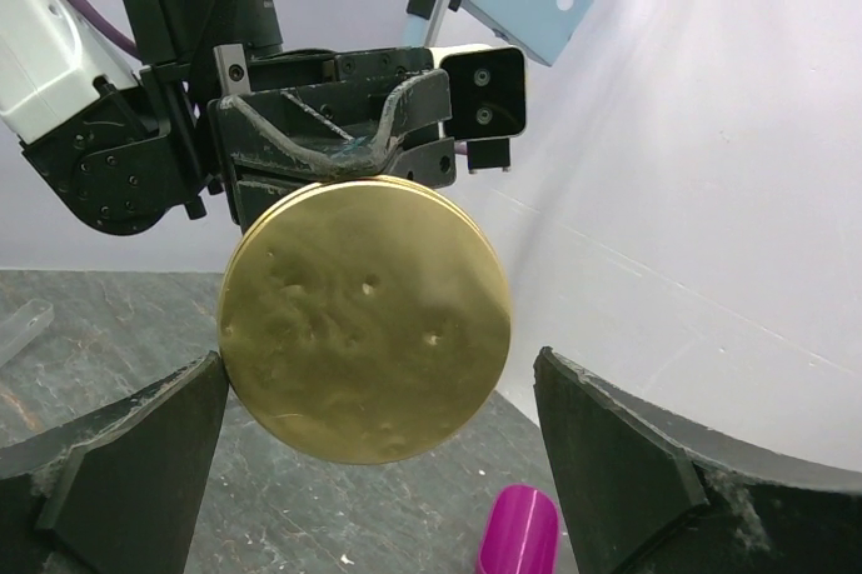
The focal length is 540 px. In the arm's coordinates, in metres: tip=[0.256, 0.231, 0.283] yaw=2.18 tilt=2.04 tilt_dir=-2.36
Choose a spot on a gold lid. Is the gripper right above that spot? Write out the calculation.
Gold lid: at (363, 303)
Where the gripper would land: (379, 362)
Error right in the picture ≈ -0.009 m
Error up in the picture ≈ 0.001 m
Picture right, in the arm's axes = (cos(yaw), sin(yaw)) = (cos(2.18), sin(2.18)) = (-0.572, 0.820)
Picture up, in the arm's axes = (-sin(yaw), cos(yaw)) = (-0.820, -0.572)
Move = error right × picture right + error up × picture up = -0.009 × (-0.572, 0.820) + 0.001 × (-0.820, -0.572) = (0.004, -0.008) m
Target = tip + move = (0.256, 0.231) + (0.004, -0.008) = (0.260, 0.223) m
Length of the move = √(0.004² + (-0.008)²) = 0.009 m
Lined up (within 0.02 m)? 0.009 < 0.02, so yes
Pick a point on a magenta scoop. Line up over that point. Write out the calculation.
Magenta scoop: at (522, 537)
Where the gripper would land: (379, 362)
Error right in the picture ≈ 0.197 m
Error up in the picture ≈ 0.206 m (measured parallel to the ground, though from here the point appears below the landing spot)
Picture right, in the arm's axes = (cos(yaw), sin(yaw)) = (cos(2.18), sin(2.18)) = (-0.572, 0.820)
Picture up, in the arm's axes = (-sin(yaw), cos(yaw)) = (-0.820, -0.572)
Move = error right × picture right + error up × picture up = 0.197 × (-0.572, 0.820) + 0.206 × (-0.820, -0.572) = (-0.282, 0.044) m
Target = tip + move = (0.256, 0.231) + (-0.282, 0.044) = (-0.026, 0.275) m
Length of the move = √((-0.282)² + 0.044²) = 0.285 m
Lined up before moving (within 0.02 m)? 0.285 ≥ 0.02, so no
